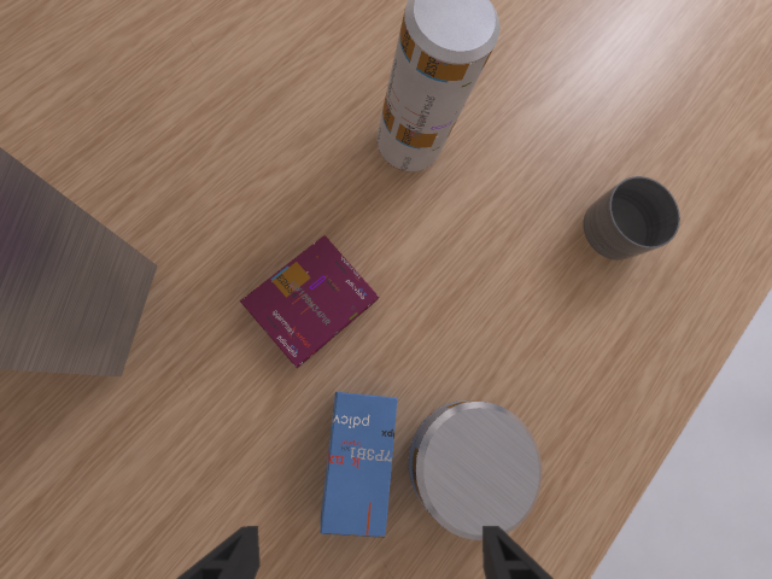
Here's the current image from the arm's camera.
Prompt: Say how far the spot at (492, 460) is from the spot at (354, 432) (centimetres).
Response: 9 centimetres

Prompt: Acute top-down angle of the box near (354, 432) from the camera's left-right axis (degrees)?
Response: 84 deg

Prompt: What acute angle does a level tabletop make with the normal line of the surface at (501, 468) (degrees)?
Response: 90 deg

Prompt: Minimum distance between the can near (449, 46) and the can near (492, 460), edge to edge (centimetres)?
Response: 18 centimetres

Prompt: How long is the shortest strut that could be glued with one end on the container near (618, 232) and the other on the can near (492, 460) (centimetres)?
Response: 16 centimetres

